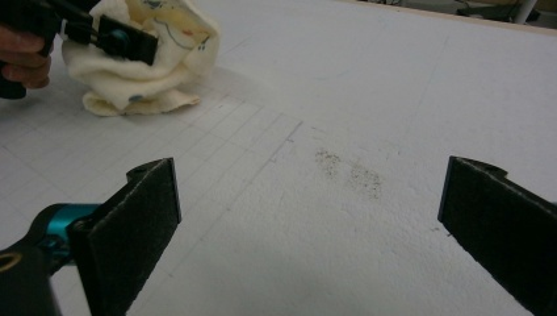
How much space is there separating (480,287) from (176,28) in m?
0.26

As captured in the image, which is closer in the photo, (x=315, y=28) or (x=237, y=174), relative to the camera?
(x=237, y=174)

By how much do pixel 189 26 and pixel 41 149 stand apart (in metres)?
0.15

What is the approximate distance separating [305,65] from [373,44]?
0.286ft

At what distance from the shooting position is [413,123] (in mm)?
222

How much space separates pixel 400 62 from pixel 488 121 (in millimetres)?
103

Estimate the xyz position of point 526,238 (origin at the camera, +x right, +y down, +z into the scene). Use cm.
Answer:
(5.6, 1.8, 6.4)

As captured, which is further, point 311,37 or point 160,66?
point 311,37

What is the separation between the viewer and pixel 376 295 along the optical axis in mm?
138

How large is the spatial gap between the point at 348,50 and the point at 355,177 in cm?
17.6

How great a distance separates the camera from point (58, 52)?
34.4 centimetres

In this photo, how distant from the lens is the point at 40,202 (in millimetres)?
187

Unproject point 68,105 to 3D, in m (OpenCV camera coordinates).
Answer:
(-0.194, -0.048, 0.262)

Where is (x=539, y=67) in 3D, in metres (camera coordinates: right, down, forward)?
(0.246, -0.084, 0.267)

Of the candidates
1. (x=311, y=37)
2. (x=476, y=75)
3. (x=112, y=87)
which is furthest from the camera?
(x=311, y=37)

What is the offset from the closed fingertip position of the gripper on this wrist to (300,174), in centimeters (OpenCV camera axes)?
(0.6, 0.5, 8.0)

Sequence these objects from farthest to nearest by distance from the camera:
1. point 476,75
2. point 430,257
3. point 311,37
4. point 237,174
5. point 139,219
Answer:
1. point 311,37
2. point 476,75
3. point 237,174
4. point 430,257
5. point 139,219

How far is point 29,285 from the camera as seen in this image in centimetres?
5.0

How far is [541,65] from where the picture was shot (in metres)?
0.27

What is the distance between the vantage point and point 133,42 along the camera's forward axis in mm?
219

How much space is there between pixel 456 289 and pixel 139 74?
0.815ft

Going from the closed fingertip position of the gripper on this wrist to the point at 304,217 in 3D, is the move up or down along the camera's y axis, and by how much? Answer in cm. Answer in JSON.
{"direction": "down", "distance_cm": 2.9}

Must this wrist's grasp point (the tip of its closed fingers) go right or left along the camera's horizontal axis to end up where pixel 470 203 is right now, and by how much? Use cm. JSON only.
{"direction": "right", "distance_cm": 4.5}

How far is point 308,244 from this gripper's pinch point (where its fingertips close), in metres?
0.06

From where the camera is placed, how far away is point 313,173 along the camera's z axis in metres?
0.19

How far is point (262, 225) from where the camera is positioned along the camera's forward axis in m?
0.17
